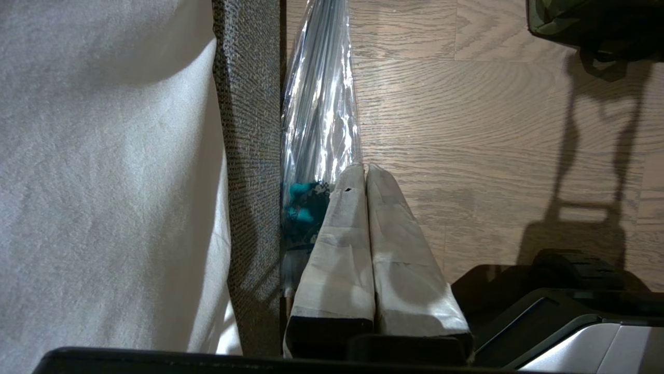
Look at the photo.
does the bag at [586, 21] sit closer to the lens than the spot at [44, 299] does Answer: nope
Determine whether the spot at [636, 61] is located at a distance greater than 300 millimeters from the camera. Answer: yep
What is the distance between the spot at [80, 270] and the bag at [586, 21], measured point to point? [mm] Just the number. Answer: 627
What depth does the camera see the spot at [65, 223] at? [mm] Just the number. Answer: 98
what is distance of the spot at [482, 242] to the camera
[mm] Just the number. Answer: 559
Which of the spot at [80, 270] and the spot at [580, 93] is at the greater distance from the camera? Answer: spot at [580, 93]
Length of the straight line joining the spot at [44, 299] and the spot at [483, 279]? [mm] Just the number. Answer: 596
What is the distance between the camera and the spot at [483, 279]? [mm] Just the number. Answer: 567
